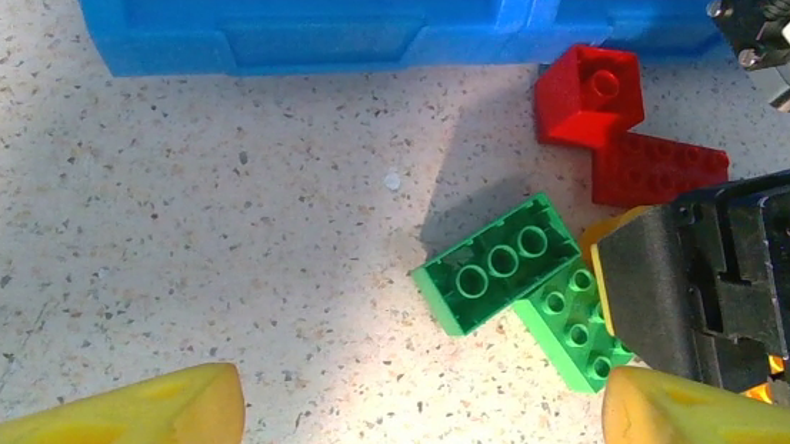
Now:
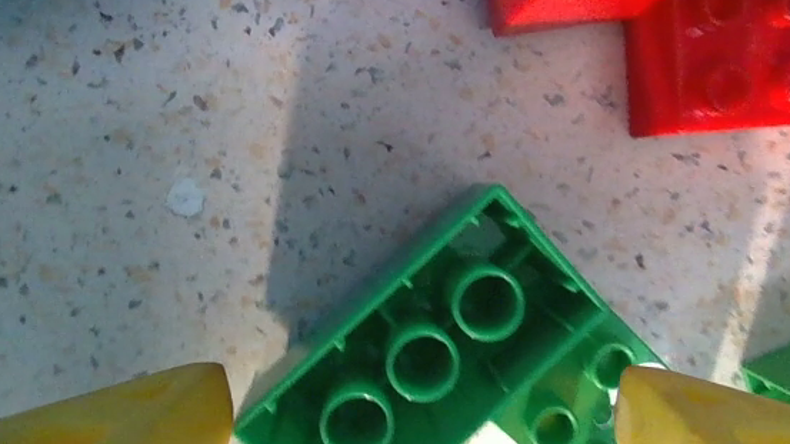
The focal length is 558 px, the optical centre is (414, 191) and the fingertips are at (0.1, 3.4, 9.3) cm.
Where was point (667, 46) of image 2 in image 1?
[610, 157]
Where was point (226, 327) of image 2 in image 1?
[399, 244]
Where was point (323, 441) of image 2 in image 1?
[457, 286]
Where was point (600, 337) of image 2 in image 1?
[577, 268]
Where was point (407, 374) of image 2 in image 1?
[495, 264]
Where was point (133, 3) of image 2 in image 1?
[387, 95]
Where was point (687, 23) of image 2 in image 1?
[619, 148]
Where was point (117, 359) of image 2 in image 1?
[345, 248]
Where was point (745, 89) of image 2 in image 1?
[640, 179]
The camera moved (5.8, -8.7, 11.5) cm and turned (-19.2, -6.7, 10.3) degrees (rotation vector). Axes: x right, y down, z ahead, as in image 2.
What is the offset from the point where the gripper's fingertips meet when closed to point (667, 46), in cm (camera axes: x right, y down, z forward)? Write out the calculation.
Match in image 1: (610, 157)
Lens distortion: small
With the camera's turn undone = (610, 157) rotated by (19.2, 6.7, -10.3) degrees = (681, -97)
Shift in y = -97 - 46 = -143 px
Pixels from centre = -97 - 191 = -288 px
Depth = (focal length * move down - pixels from centre * move ahead) / shift = (558 * (-8.7) - (-288) * 11.5) / (-143) = (-4854.6 - (-3312)) / (-143) = -1542.6 / (-143) = 10.8 cm
Right of the camera = (x - centre x) * depth / focal length = (667 - 414) * 10.8 / 558 = 4.9 cm
Down from the camera = (y - centre y) * depth / focal length = (46 - 191) * 10.8 / 558 = -2.8 cm
Offset = (right, down, depth) - fingertips = (4.9, -2.8, 10.8) - (0.1, 3.4, 9.3) = (4.8, -6.2, 1.5) cm
Would closing now pinch that exact spot? no
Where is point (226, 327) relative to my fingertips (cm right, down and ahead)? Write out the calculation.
Match in image 1: (399, 244)
Lens distortion: small
With the camera's turn undone = (399, 244) rotated by (19.2, 6.7, -10.3) degrees = (458, 51)
Shift in y = 51 - 327 = -276 px
Pixels from centre = 51 - 191 = -140 px
Depth = (focal length * move down - pixels from centre * move ahead) / shift = (558 * (-8.7) - (-140) * 11.5) / (-276) = (-4854.6 - (-1610)) / (-276) = -3244.6 / (-276) = 11.8 cm
Right of the camera = (x - centre x) * depth / focal length = (226 - 414) * 11.8 / 558 = -4.0 cm
Down from the camera = (y - centre y) * depth / focal length = (327 - 191) * 11.8 / 558 = 2.9 cm
Offset = (right, down, depth) - fingertips = (-4.0, 2.9, 11.8) - (0.1, 3.4, 9.3) = (-4.1, -0.5, 2.5) cm
Would closing now pinch that exact spot? no
